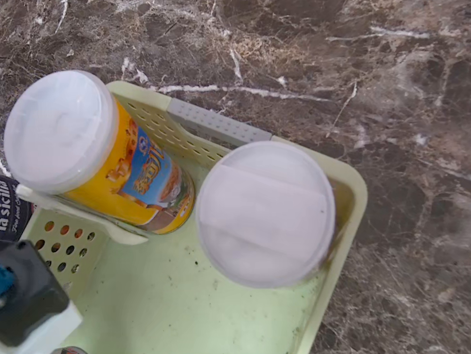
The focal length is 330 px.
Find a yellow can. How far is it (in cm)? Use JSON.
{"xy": [80, 152], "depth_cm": 16.8}
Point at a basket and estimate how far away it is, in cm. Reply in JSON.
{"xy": [197, 345], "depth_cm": 26.7}
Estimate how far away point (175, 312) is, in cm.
27.9
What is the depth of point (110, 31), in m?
0.39
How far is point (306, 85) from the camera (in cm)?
29.6
